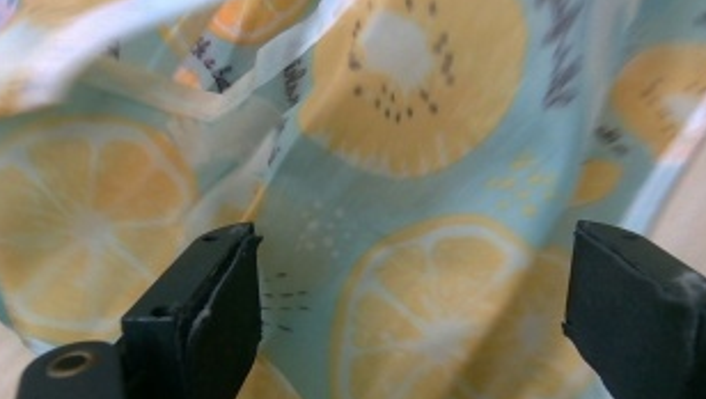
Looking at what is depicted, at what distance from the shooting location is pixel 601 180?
0.159 meters

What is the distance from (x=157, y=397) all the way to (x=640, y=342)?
0.072 meters

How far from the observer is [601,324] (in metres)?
0.083

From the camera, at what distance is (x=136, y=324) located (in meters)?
0.067

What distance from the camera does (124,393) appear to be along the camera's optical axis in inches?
2.36

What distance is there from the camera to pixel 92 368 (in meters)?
0.064

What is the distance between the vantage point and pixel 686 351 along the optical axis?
6.4 cm

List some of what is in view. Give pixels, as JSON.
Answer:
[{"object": "fabric", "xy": [406, 56]}]

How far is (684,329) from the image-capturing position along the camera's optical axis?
0.212ft

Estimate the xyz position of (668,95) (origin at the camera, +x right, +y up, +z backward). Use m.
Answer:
(0.106, 0.035, -0.163)

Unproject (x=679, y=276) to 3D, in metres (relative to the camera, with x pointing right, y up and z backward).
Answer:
(0.049, -0.012, -0.072)

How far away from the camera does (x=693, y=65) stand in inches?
6.48

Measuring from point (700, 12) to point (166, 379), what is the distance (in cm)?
19.9

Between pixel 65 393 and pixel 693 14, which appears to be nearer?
pixel 65 393

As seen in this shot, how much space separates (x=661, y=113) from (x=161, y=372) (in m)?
0.167
